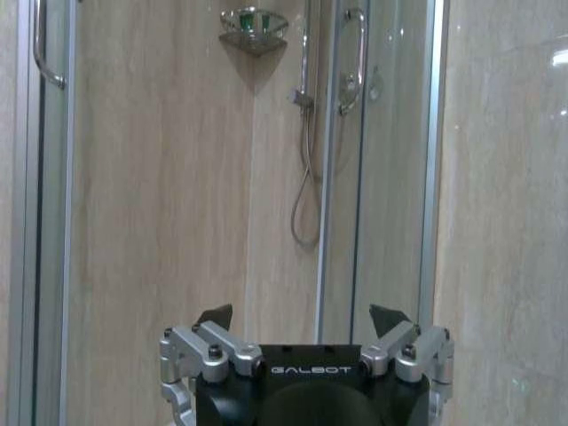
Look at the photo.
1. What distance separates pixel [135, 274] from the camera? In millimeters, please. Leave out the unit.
1131
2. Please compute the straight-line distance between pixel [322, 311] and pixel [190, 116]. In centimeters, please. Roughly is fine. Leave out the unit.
95
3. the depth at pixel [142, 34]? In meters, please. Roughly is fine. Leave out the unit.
1.11
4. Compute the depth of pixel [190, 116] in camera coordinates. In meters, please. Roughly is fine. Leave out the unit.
1.26
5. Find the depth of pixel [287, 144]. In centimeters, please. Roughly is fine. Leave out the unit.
131
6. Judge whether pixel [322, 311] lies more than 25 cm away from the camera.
yep
